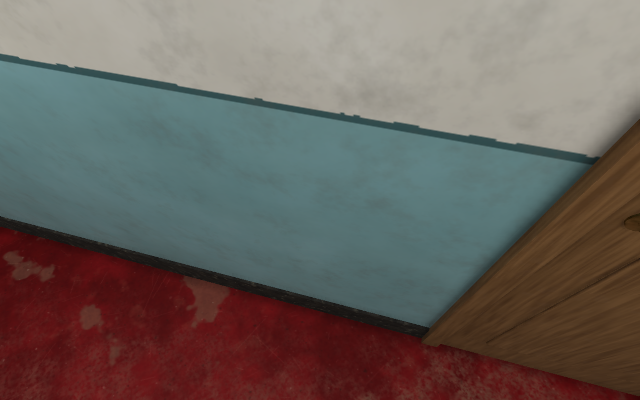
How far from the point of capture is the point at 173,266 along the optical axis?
4.886 feet

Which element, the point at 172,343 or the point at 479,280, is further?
the point at 172,343

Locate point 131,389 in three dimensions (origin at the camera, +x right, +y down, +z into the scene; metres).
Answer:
(-0.706, 0.709, 1.326)

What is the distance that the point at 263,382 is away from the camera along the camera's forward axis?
4.364 ft

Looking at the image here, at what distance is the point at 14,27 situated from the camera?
1.890 feet

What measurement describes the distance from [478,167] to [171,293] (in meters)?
1.386

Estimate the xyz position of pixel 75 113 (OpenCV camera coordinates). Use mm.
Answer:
(-510, -180, 739)

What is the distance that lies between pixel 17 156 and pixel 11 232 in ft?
3.221

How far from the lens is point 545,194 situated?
0.572 metres

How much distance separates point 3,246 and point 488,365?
2187 millimetres

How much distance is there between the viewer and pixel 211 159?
74.8 cm

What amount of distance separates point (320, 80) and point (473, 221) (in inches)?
16.02

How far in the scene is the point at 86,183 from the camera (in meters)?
1.031

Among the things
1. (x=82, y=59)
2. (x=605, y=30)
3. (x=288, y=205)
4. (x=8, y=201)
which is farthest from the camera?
(x=8, y=201)

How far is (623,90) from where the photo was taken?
40.2 centimetres

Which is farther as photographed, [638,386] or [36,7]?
[638,386]

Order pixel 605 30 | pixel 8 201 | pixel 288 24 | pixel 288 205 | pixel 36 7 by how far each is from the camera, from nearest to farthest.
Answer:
pixel 605 30 < pixel 288 24 < pixel 36 7 < pixel 288 205 < pixel 8 201

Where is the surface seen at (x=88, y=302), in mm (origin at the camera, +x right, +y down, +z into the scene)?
(-986, 437, 1509)

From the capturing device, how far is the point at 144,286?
154.3 centimetres

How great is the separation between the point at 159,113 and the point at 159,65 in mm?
124

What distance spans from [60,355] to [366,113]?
5.181ft

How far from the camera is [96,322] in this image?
146.3cm
